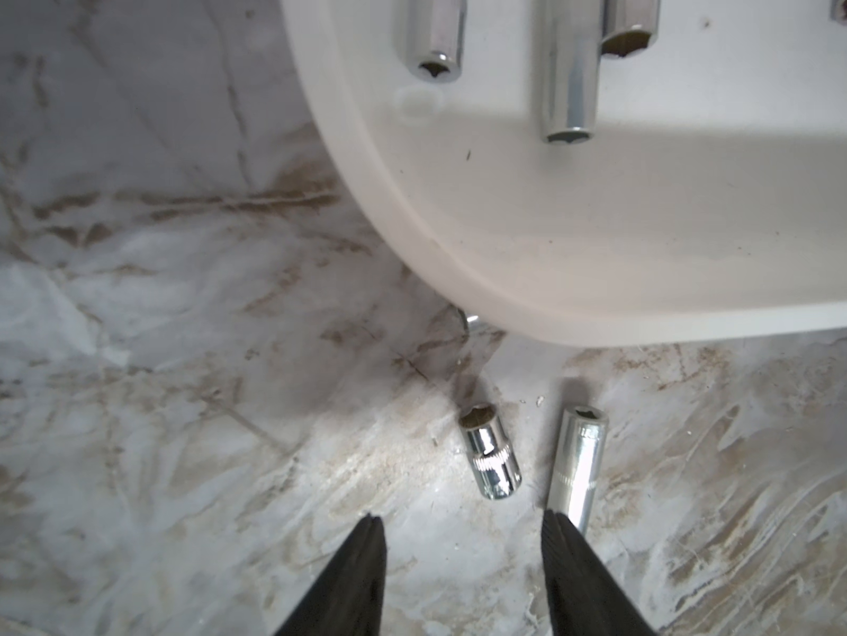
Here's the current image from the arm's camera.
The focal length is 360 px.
[request] Sorting by position in the frame with the highest in the image listed first, which of the hex socket seen at x=586, y=422 or the long slim socket seen at x=572, y=38 comes first?
[reply] the long slim socket
[request] After mirroring the image top-to-bottom, which would appear higher, the long slim socket seen at x=572, y=38 or the hex socket seen at x=586, y=422?
[reply] the hex socket
[request] If you stood in front of the camera, facing it, which way, right or left, would you turn your head to look straight at the hex socket seen at x=586, y=422?
[reply] left
[request] For a person standing where the camera is and facing the same way, which hand, right or left, is nearer to the hex socket seen at x=586, y=422?
[reply] right
